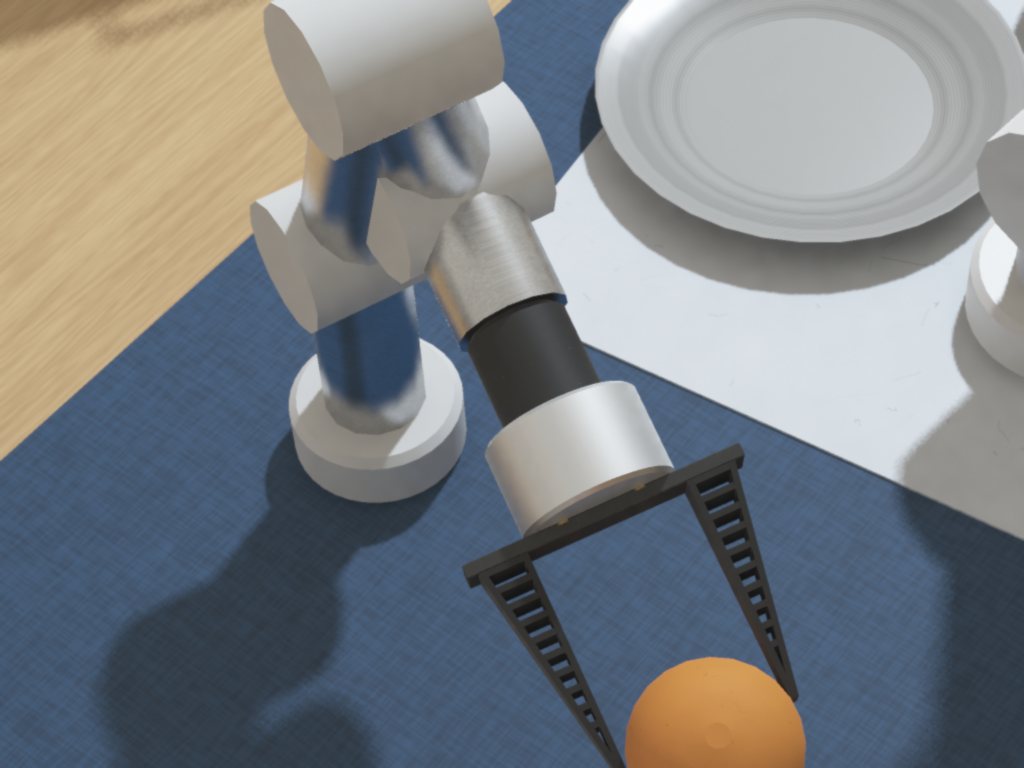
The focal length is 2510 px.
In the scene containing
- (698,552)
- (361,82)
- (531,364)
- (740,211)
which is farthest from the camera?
(740,211)

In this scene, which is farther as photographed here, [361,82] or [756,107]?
[756,107]

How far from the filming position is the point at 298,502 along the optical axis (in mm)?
1223

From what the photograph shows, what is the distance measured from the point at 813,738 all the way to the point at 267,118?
1.26m

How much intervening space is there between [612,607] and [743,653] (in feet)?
0.21

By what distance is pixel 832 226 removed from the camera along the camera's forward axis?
1293mm

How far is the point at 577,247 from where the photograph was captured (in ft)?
4.31

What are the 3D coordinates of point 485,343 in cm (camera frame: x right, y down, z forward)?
(-1.1, -1.6, 101.8)

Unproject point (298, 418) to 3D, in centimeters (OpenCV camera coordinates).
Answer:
(-10.3, 1.7, 121.2)

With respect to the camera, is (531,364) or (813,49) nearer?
(531,364)

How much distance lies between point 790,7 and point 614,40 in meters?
0.11

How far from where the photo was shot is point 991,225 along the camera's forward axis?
4.157 ft

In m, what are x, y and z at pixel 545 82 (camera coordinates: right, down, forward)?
(0.019, -0.167, 1.392)

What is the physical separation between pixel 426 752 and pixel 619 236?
12.58 inches

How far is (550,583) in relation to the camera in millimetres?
1188

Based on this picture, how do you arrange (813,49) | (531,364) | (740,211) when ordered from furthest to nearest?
(813,49)
(740,211)
(531,364)

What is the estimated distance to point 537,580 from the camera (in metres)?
0.99

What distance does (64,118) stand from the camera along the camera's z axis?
228.5cm

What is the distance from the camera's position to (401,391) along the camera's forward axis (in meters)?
1.19

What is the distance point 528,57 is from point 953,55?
0.769 ft

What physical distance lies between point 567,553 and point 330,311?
0.18m

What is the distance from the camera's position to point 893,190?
4.325ft
